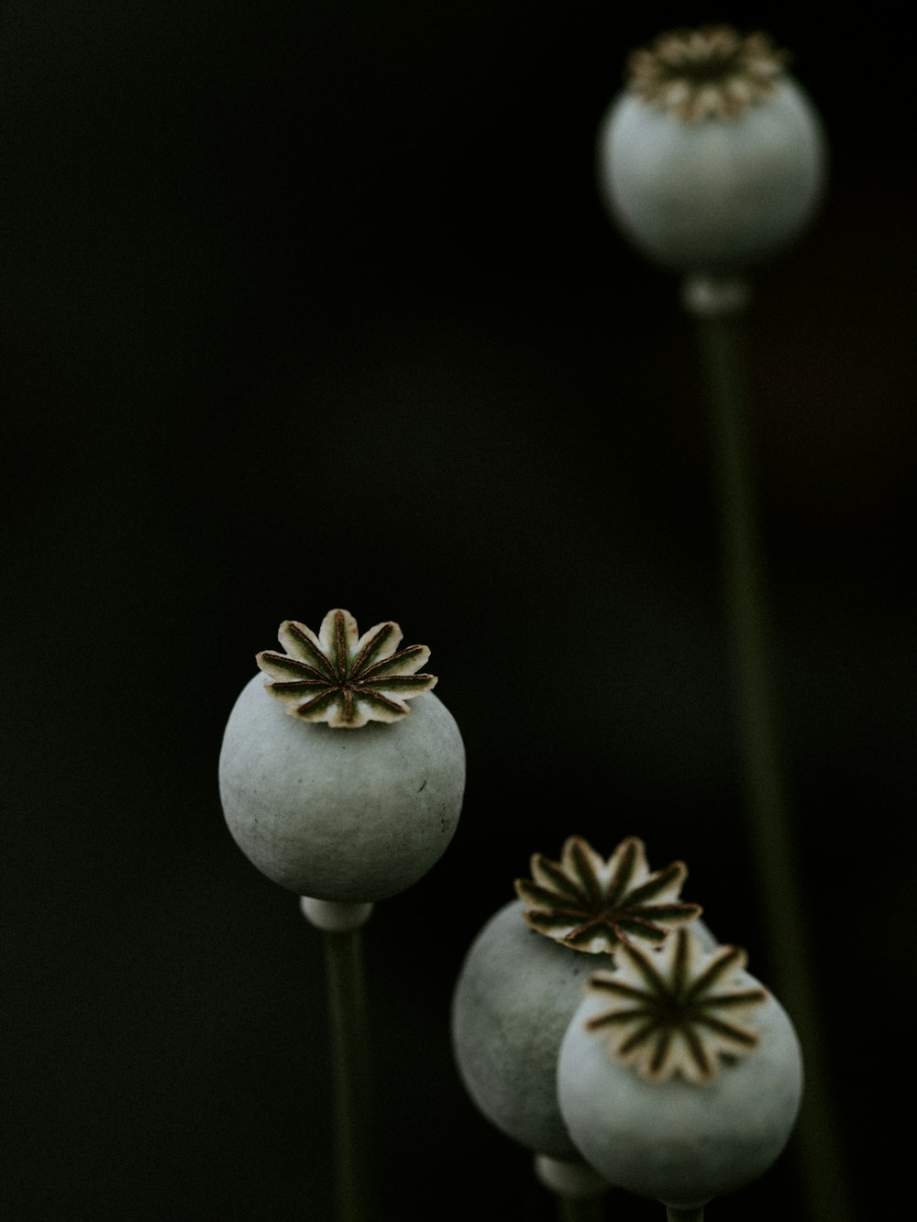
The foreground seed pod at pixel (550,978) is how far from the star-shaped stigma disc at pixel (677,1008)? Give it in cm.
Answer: Going straight from the star-shaped stigma disc at pixel (677,1008) to the foreground seed pod at pixel (550,978) covers 4.8 centimeters.
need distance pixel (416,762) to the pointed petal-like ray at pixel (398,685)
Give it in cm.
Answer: The 3D distance between pixel (416,762) and the pointed petal-like ray at pixel (398,685) comes to 1.2 centimeters.
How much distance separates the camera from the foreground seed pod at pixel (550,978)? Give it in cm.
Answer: The z-distance from the camera to the foreground seed pod at pixel (550,978) is 47.3 centimeters.
